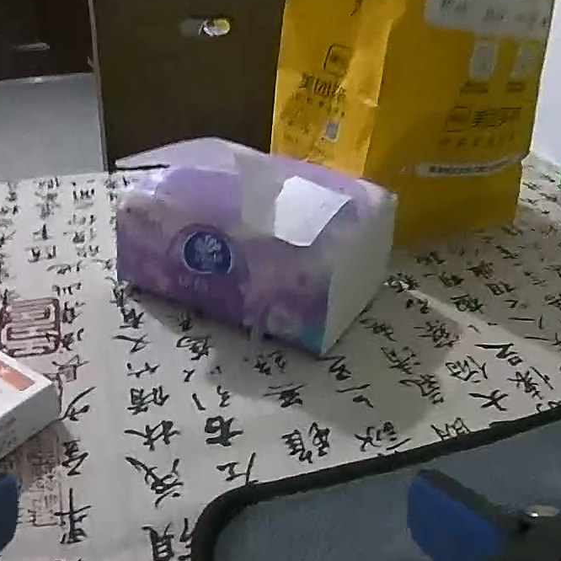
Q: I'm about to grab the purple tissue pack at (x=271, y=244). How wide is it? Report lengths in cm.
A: 9.0
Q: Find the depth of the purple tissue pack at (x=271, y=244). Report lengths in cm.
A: 29.1
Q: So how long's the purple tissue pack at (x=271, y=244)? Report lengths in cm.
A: 15.6
